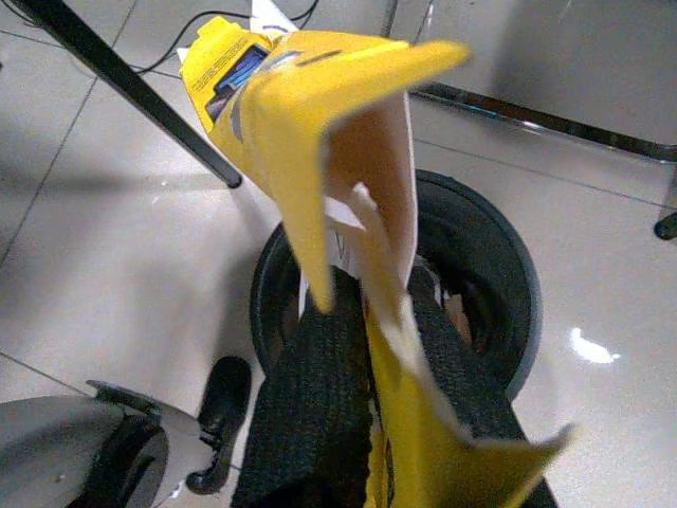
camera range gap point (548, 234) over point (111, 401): 0.272 m
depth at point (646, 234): 0.612 m
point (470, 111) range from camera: 0.679 m
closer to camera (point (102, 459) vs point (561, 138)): point (102, 459)
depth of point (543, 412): 0.583 m
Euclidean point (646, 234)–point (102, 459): 0.709 m
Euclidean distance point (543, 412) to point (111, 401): 0.532 m
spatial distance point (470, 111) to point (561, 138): 0.144 m
